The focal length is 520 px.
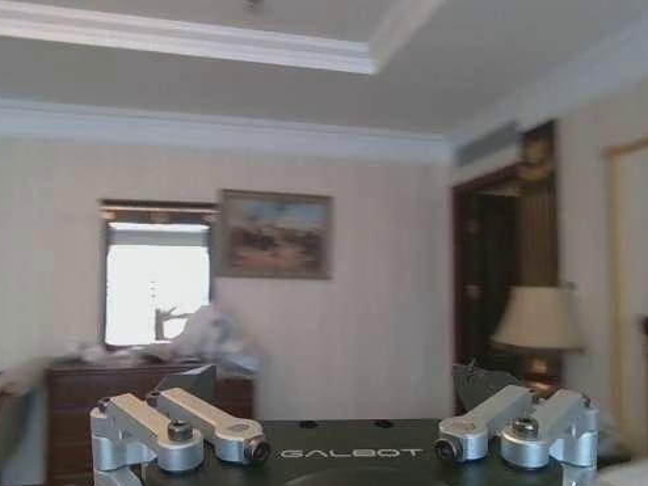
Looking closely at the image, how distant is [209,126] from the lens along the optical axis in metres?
3.429

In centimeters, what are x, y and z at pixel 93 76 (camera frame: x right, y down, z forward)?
(-123.3, -89.2, 274.9)

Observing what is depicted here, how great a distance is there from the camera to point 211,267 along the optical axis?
3.338m

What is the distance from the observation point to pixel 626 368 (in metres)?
2.335

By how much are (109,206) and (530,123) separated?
2553 millimetres

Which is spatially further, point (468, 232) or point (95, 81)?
point (468, 232)

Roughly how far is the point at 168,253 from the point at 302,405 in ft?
4.396

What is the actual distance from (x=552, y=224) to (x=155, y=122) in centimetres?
246.8

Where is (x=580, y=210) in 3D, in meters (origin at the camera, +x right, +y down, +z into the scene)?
(1.288, -0.164, 2.645)

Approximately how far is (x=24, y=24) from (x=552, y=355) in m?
2.938

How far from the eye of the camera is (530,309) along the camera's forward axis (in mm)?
2505

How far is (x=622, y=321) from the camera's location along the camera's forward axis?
2371 mm

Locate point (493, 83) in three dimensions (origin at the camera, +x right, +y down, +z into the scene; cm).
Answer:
(94.5, -89.2, 294.0)

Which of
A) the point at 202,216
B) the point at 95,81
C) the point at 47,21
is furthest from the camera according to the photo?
the point at 202,216

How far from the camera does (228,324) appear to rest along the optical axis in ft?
9.760

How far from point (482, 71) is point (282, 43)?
1.056 m

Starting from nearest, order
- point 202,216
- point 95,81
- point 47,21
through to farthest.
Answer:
point 47,21 → point 95,81 → point 202,216

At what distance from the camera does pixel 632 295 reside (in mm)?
2327

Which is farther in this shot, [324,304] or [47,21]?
[324,304]

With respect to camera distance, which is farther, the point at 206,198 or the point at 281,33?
the point at 206,198

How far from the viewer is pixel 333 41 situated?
2.656 m

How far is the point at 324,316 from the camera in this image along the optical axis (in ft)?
11.637

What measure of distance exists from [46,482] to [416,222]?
2.795 m
